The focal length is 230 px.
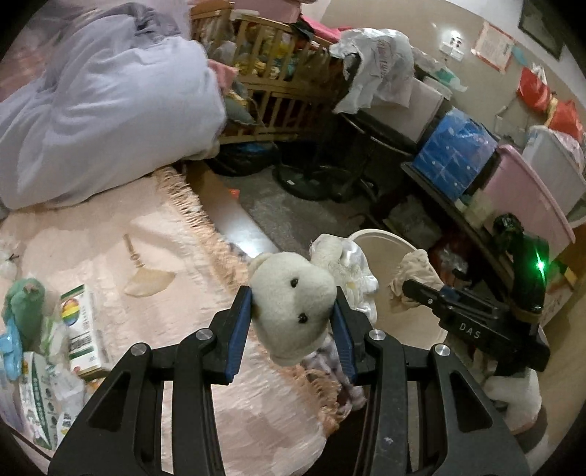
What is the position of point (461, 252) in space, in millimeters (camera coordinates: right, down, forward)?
(885, 68, 918)

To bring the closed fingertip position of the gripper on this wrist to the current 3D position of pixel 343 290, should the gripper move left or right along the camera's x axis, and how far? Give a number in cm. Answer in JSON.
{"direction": "right", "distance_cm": 3.5}

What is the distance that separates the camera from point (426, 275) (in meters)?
0.213

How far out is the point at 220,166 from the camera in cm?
108.2

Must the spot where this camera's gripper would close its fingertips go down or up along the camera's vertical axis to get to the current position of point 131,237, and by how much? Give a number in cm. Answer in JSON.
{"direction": "up", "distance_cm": 3.7}

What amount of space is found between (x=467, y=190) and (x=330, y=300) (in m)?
1.064

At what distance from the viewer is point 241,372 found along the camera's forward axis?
197 mm

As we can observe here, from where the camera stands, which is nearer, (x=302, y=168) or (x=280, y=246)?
(x=280, y=246)

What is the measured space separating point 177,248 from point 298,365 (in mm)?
203

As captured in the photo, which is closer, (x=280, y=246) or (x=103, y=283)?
(x=103, y=283)

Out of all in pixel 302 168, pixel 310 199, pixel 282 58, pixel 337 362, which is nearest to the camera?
pixel 337 362

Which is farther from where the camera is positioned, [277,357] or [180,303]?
[180,303]

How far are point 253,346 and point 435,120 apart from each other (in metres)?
1.288

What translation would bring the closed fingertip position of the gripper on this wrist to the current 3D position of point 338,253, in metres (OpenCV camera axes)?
(0.033, -0.025, 0.020)

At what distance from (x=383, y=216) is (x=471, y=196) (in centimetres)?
48.4

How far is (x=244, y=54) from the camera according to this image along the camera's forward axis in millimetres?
669

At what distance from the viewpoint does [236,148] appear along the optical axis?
3.439 feet

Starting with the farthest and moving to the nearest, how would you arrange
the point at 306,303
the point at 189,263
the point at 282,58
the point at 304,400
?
the point at 282,58, the point at 189,263, the point at 304,400, the point at 306,303

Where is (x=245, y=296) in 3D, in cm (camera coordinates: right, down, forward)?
(-2.3, 2.9, 11.0)

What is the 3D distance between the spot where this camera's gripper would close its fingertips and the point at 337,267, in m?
0.038

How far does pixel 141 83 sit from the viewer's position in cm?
20.3

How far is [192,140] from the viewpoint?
30.2cm

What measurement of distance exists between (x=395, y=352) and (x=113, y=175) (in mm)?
359

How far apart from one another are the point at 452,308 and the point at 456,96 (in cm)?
143.2

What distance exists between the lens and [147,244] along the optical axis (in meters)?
0.255

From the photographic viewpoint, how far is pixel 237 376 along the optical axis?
193 mm

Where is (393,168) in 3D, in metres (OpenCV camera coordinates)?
(0.659, -0.446, 1.285)
